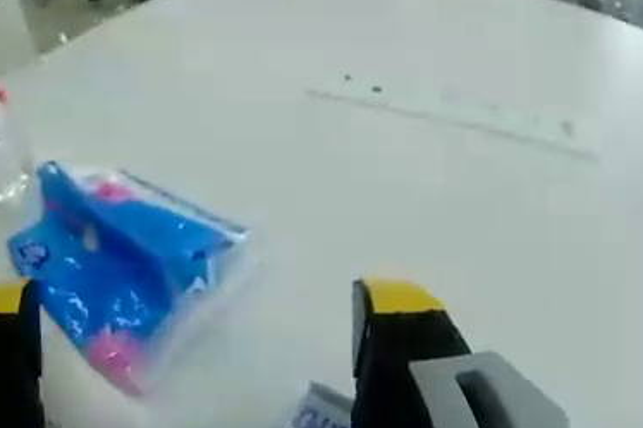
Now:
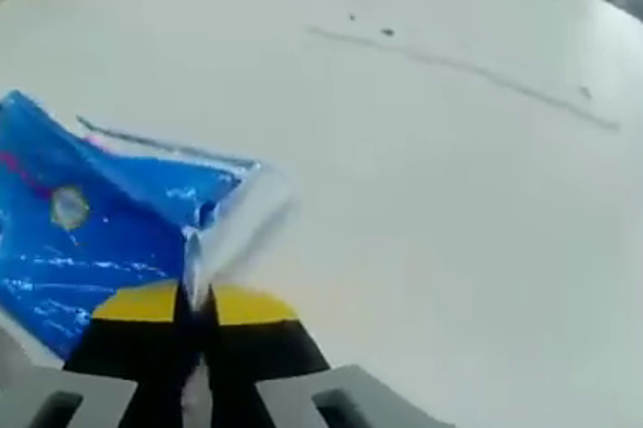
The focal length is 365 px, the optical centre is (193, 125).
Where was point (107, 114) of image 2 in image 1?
[136, 172]
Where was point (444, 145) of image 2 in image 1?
[410, 193]
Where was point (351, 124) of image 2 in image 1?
[330, 179]
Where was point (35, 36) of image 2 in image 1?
[72, 98]
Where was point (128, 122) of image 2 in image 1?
[152, 180]
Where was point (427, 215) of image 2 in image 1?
[384, 253]
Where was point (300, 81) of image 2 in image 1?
[293, 142]
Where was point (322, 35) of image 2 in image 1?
[318, 97]
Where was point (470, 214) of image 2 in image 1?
[423, 251]
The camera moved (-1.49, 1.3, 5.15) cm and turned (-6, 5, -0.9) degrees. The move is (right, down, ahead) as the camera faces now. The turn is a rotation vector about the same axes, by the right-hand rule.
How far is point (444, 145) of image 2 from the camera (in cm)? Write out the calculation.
Match in image 1: (410, 193)
Lens distortion: too large to triangulate
Depth by eye ≈ 15.9 cm
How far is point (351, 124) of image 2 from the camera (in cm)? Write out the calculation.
Match in image 1: (330, 179)
Lens distortion: too large to triangulate
Depth by eye ≈ 18.0 cm
